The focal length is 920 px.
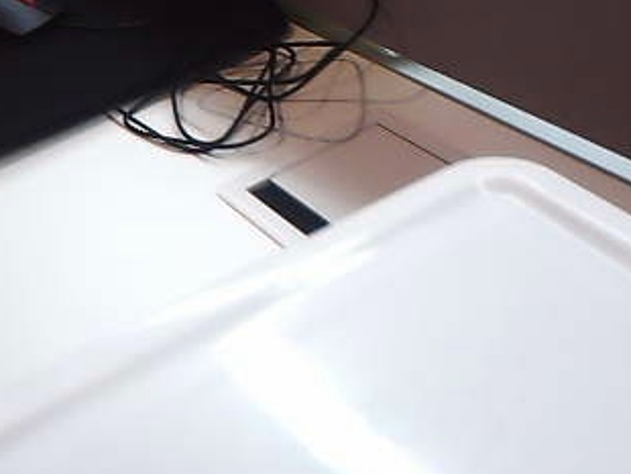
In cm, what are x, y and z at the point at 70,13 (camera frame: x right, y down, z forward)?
(-17.8, -16.2, 65.4)

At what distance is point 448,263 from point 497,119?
34.7 centimetres

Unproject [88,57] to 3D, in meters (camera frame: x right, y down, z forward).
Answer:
(-0.150, -0.119, 0.600)

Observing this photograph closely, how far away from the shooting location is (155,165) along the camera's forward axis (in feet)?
1.741

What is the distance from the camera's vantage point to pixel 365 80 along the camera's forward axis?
0.584 m

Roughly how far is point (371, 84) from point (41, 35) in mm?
236

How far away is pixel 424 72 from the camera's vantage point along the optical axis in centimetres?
58.1

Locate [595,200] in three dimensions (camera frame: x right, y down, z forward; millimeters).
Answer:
(63, -8, 213)

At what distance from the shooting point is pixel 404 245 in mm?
210

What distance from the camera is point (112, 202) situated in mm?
507

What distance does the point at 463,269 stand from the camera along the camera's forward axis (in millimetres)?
203

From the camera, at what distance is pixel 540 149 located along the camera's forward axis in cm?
51.0

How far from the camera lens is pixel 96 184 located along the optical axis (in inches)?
20.52

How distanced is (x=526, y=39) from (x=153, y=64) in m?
0.242

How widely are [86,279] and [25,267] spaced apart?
37mm

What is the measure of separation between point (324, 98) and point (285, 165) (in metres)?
0.075

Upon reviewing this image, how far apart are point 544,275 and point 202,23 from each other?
1.543 feet

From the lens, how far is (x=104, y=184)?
0.520m
